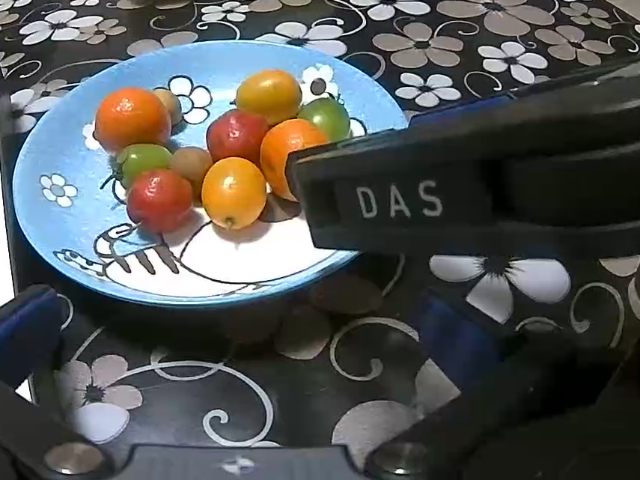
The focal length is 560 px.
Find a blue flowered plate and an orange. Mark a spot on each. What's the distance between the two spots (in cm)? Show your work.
Blue flowered plate: pixel (69, 203), depth ≈ 28.9 cm
Orange: pixel (131, 115), depth ≈ 29.7 cm
Offset in the image plane ≈ 5.7 cm
Depth offset = 29.7 − 28.9 = 0.8 cm
Straight-line distance = √(offset in the image plane² + depth offset²) = √(5.7² + 0.8²) = 5.8 cm
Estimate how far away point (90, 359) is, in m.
0.228
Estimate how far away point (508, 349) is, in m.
0.091
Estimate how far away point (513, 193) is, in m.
0.081
